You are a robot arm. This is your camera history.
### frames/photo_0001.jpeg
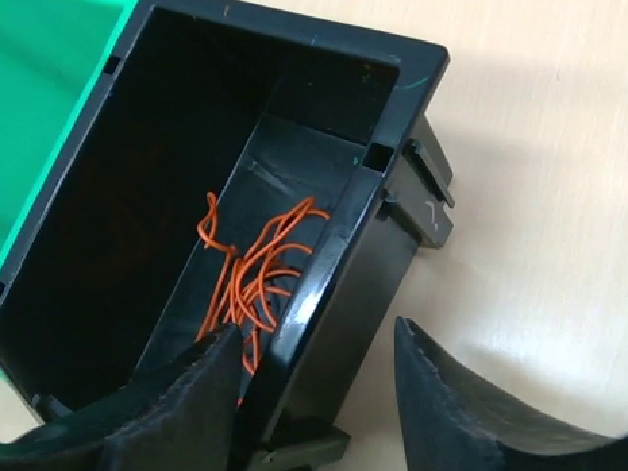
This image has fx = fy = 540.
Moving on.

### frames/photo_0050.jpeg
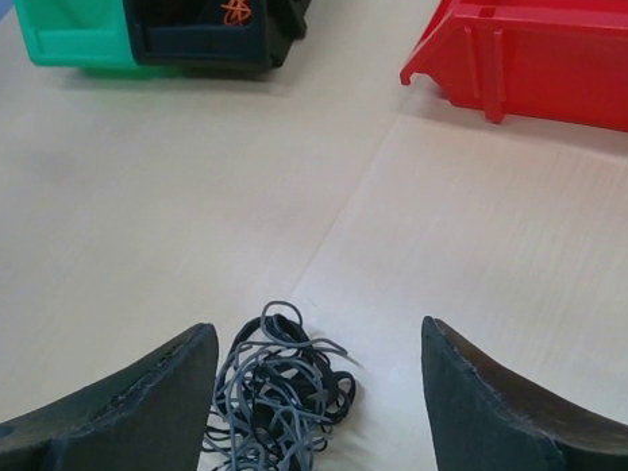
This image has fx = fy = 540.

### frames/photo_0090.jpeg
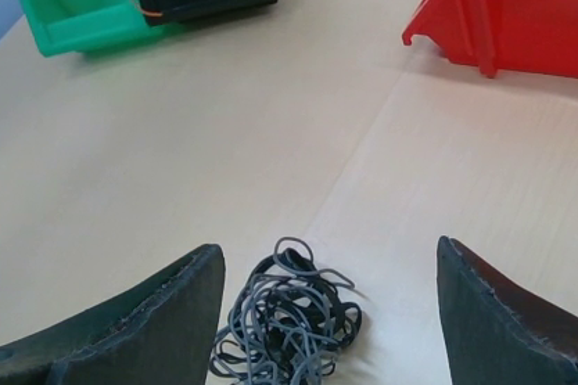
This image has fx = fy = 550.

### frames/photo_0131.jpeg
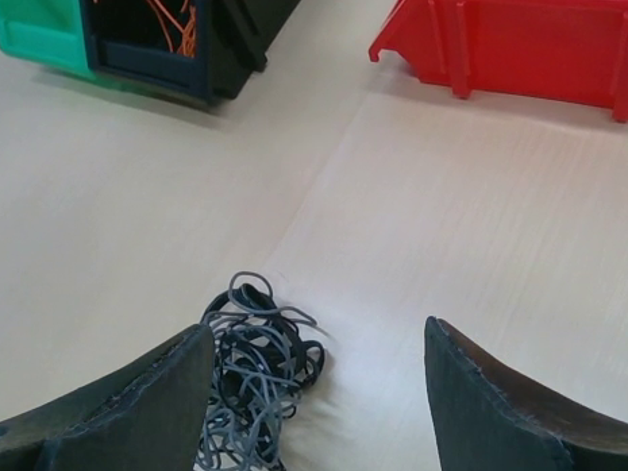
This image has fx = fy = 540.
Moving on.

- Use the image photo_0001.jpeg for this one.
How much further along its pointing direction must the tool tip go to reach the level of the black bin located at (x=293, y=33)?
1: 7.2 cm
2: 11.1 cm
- 1
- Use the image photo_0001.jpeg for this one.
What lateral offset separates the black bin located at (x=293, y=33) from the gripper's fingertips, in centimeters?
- Left 0.7 cm.
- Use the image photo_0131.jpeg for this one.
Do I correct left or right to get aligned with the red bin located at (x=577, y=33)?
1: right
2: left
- 1
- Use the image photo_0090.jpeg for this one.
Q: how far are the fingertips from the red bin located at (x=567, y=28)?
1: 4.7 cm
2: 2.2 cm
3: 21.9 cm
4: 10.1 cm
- 3
